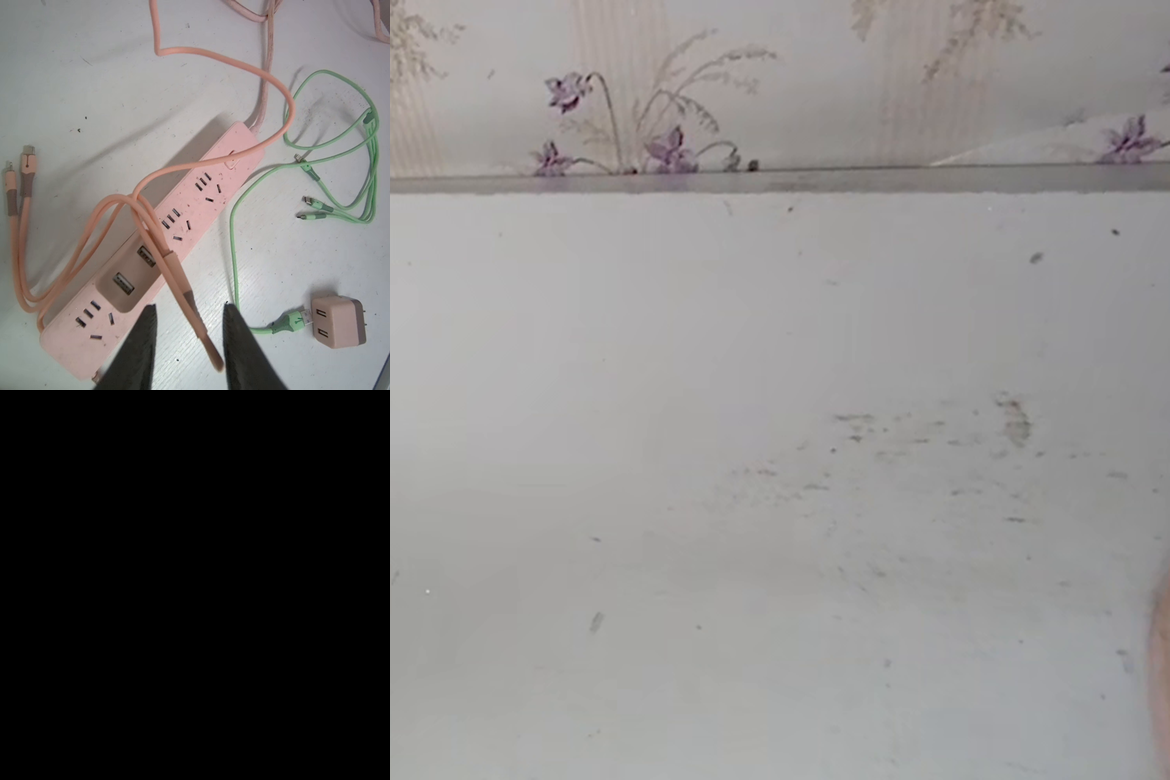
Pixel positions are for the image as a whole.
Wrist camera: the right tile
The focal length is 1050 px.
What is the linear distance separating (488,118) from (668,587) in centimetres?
23.4

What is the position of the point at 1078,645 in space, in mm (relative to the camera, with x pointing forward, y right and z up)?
(380, 85, -76)

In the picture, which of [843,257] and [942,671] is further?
[843,257]

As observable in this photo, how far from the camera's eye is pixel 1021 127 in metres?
0.503

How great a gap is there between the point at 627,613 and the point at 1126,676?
0.151m

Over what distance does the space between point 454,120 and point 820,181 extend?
6.55 inches

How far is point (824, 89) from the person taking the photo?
1.597 ft

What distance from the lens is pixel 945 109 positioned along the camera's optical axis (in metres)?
0.497

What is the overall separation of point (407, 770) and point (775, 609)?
13.8 centimetres

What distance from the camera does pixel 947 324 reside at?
1.459 ft

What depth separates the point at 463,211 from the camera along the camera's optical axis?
480 mm

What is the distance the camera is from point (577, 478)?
41.0 centimetres

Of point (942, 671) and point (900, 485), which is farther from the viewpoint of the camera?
point (900, 485)

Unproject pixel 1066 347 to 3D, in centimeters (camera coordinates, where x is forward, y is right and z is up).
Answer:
(43.8, 9.1, 1.2)

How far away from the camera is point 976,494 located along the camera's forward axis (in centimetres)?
40.8

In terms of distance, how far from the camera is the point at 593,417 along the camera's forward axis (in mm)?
424
